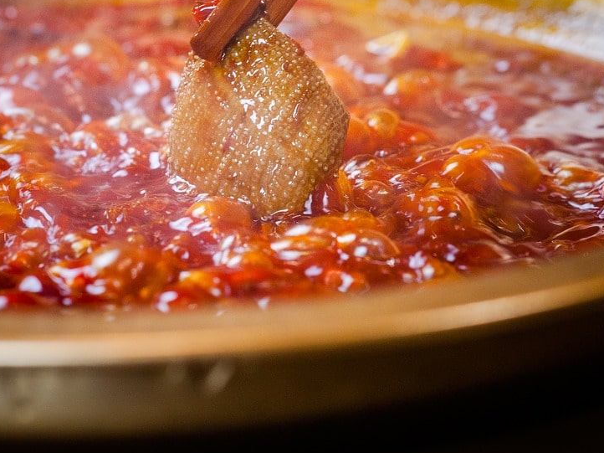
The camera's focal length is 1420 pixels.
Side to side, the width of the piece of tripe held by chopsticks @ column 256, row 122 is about 4.1 cm.
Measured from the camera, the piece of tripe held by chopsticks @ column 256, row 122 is 32.9 cm away.
